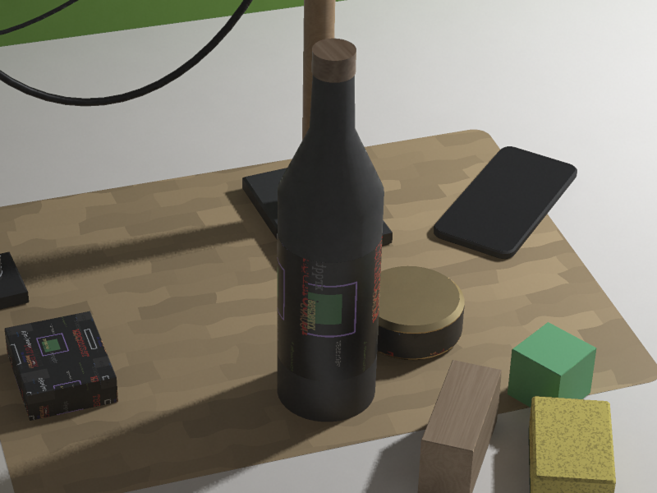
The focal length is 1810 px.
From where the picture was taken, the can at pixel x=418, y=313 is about 1.4 metres away.
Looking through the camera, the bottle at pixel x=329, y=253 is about 1.3 metres away.
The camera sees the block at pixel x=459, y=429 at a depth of 1.3 metres.
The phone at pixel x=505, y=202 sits 1.6 metres from the camera.
